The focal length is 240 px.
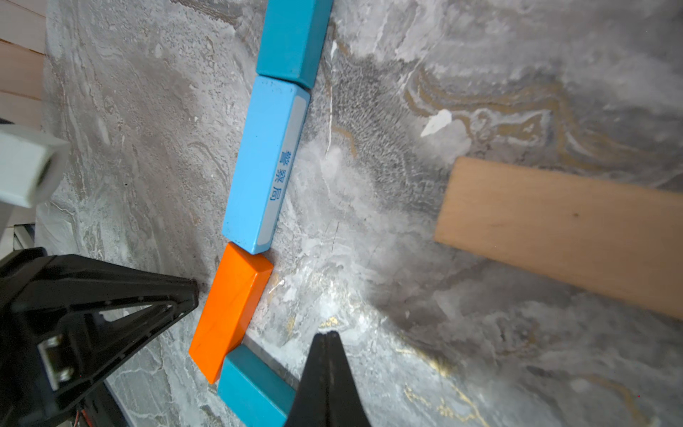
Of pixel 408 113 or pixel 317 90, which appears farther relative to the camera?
pixel 317 90

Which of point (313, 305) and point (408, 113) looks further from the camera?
point (313, 305)

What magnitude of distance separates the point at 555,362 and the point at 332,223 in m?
0.099

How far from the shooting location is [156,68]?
19.2 cm

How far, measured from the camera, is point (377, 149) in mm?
112

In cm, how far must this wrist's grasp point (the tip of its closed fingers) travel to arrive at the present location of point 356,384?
4.5

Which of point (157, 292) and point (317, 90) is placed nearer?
point (317, 90)

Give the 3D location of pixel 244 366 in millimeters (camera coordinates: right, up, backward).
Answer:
(-51, -89, -146)

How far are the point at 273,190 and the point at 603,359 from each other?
0.467ft

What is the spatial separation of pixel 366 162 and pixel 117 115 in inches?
9.95

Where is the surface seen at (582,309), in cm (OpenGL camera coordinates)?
(8.7, -3.1, -8.1)

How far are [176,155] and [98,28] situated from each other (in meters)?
0.178

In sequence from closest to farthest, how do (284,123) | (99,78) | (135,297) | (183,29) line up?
(284,123) < (135,297) < (183,29) < (99,78)

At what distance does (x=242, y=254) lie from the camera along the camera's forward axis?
139 mm

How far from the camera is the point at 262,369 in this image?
0.147 metres

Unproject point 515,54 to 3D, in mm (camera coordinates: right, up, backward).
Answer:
(69, 53, -87)

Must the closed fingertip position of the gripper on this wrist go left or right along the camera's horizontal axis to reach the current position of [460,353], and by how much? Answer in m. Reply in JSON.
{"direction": "right", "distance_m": 0.055}

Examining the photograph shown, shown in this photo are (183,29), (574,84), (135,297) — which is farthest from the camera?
(183,29)

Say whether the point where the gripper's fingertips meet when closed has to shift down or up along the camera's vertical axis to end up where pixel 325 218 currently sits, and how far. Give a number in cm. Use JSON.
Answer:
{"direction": "up", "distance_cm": 4.7}

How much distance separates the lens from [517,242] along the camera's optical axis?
0.077 m

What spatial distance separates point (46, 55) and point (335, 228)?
45.3cm

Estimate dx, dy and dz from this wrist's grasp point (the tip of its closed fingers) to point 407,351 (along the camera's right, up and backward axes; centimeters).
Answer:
(3.6, -1.0, -1.4)

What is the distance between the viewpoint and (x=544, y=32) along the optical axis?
0.083m

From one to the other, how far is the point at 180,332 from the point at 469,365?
206 millimetres

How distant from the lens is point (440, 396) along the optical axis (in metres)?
0.104

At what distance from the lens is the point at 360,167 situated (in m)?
0.117

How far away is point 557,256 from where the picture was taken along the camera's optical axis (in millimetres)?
73
